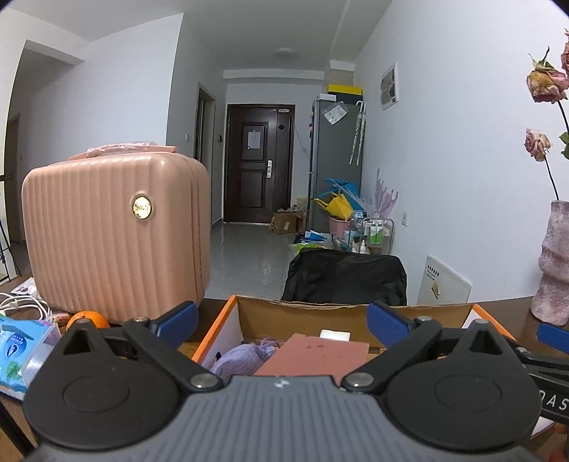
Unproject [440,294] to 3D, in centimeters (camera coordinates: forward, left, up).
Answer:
(110.2, -75.9, -27.2)

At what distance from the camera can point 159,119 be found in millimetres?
2181

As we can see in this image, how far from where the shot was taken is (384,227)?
5.903 feet

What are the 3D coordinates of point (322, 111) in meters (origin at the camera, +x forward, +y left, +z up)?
(2.579, -0.417, 1.335)

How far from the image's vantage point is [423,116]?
1.300 m

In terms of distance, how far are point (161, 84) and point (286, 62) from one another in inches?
84.69

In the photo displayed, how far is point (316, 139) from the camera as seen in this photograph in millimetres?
2658

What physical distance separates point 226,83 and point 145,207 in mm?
4624

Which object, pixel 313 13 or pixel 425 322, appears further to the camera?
pixel 313 13

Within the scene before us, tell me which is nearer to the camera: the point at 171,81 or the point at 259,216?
the point at 171,81

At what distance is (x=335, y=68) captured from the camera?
300.0 cm

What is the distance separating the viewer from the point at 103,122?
2.150m

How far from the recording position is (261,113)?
4194 mm

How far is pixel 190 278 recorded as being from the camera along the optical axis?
0.315m

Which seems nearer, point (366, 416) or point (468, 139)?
point (366, 416)

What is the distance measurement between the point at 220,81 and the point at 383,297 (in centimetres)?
410.4

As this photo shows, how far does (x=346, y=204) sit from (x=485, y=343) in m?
2.420

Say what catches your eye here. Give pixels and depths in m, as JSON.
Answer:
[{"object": "cardboard box", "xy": [313, 313], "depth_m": 0.306}]
